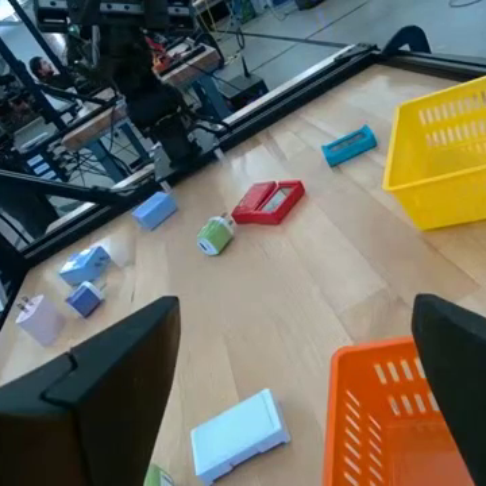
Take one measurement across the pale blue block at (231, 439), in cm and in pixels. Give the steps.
Physical size ≈ 6.3 cm
Edges: (194, 459), (281, 413)
Size in the image = sqrt((281 - 194)^2 + (459 - 413)^2) = 98 px
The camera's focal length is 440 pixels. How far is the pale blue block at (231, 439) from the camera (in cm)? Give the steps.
Depth = focal length * physical size / size in the image = 440 * 6.3 / 98 = 28.3 cm
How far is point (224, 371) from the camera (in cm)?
35.0
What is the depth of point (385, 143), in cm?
51.3
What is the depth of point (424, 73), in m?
0.614
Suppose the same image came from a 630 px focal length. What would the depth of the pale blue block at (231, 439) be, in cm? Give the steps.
Depth = focal length * physical size / size in the image = 630 * 6.3 / 98 = 40.5 cm
